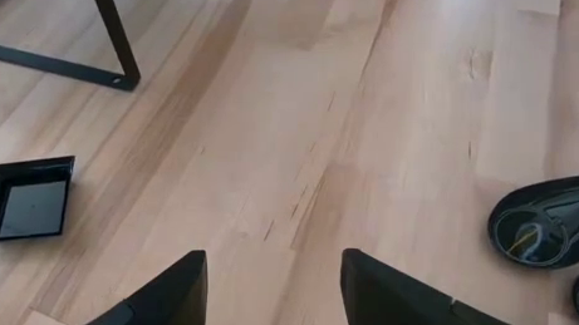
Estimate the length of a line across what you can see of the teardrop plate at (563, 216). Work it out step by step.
Physical span ≈ 4.9 cm
Edges: (560, 179), (574, 264)
Apparent span = √((574 - 560)² + (264 - 179)²) = 86 px
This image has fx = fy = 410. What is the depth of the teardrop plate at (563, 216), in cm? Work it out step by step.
Depth = focal length × physical span / apparent span = 410 × 4.9 / 86 = 23.4 cm
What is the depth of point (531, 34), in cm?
33.1
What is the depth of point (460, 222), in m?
0.250
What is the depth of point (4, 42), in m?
0.383
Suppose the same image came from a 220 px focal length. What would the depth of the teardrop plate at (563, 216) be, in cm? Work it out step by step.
Depth = focal length × physical span / apparent span = 220 × 4.9 / 86 = 12.5 cm
